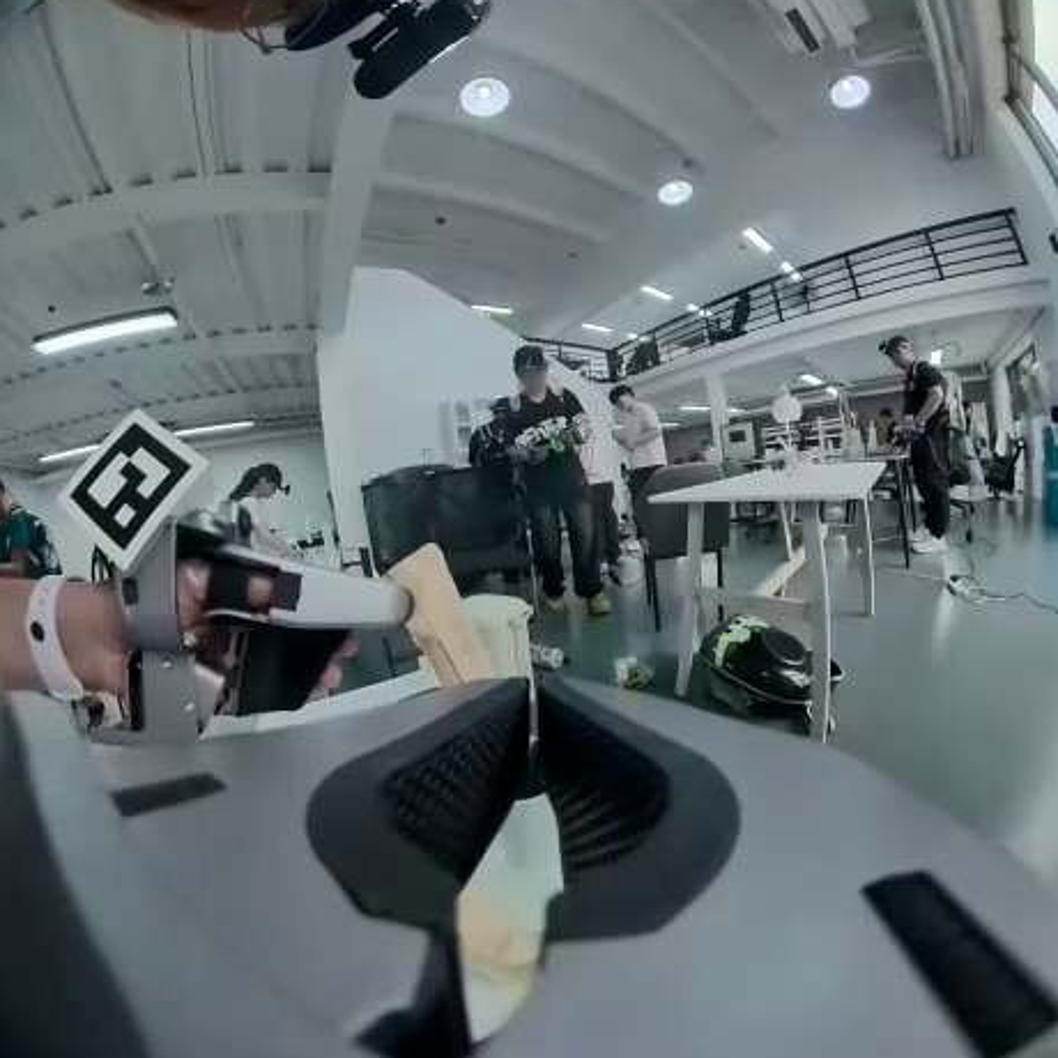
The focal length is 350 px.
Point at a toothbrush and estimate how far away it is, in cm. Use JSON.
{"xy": [424, 619], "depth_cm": 19.1}
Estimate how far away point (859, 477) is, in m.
0.815
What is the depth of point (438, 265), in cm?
561.1
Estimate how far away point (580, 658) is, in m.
1.465
